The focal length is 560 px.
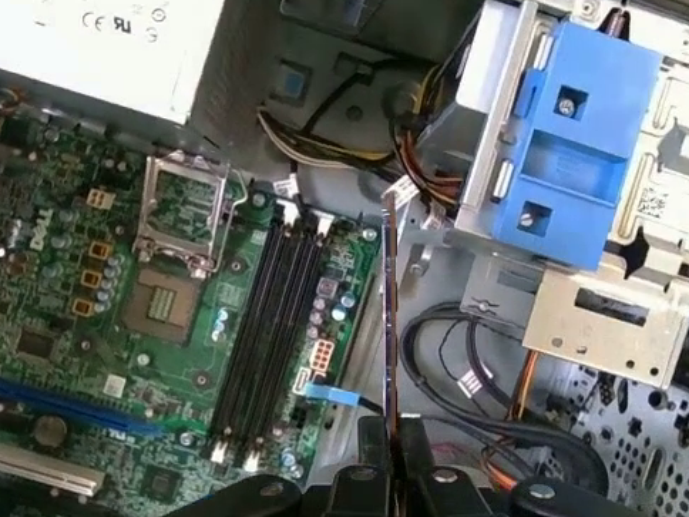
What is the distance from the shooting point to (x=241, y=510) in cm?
10.0

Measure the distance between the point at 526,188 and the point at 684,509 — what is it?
163 millimetres

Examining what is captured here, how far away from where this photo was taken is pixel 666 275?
0.680 feet

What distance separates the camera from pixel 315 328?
34.2 cm

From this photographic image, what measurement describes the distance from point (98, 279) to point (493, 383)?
0.808 ft

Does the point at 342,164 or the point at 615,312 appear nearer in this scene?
the point at 615,312

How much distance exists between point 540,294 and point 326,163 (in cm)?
18.3

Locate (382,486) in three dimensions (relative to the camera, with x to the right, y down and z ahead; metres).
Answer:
(0.007, 0.045, 0.111)

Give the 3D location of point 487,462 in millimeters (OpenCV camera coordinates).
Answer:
(88, 125, 342)

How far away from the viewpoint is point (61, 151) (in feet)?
1.14

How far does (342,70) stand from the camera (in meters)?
0.36

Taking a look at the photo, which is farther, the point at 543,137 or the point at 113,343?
the point at 113,343

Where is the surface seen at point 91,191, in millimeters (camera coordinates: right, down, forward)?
(-151, -40, 337)

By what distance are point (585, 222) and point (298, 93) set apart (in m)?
0.22

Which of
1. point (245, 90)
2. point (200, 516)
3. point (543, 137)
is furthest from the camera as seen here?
point (245, 90)

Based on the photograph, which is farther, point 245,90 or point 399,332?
point 399,332

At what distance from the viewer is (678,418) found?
0.859 ft

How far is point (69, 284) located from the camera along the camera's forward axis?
0.35 m

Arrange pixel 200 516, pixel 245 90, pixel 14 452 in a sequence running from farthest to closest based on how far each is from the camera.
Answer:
pixel 14 452 > pixel 245 90 > pixel 200 516

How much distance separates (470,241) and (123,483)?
0.897 feet

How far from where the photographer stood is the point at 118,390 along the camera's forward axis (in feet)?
1.16

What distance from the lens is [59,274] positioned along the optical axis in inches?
13.72

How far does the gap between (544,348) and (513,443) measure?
0.524ft
